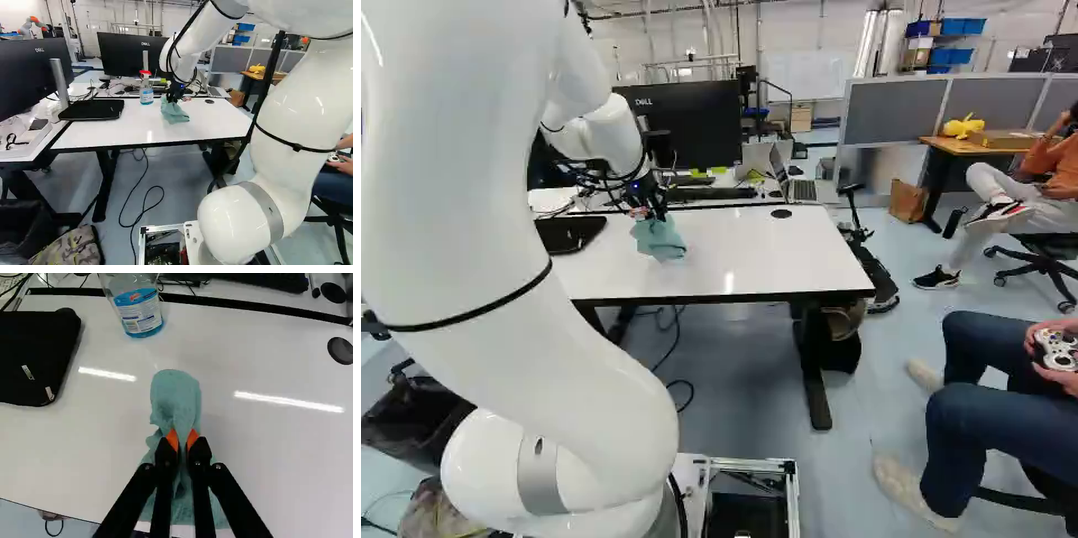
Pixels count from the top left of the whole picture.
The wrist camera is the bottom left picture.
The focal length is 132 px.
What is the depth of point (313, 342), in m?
0.36
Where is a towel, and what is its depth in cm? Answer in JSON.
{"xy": [176, 397], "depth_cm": 14.6}
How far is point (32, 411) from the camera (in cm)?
31.5
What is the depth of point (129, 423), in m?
0.30
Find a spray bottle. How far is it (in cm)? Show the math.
Position in the image: (138, 305)
Edges: (112, 306), (159, 300)
Apparent size = sqrt((159 - 112)^2 + (306 - 300)^2) = 47 px
Physical size ≈ 10.2 cm
Depth = focal length * physical size / apparent size = 132 * 10.2 / 47 = 28.6 cm
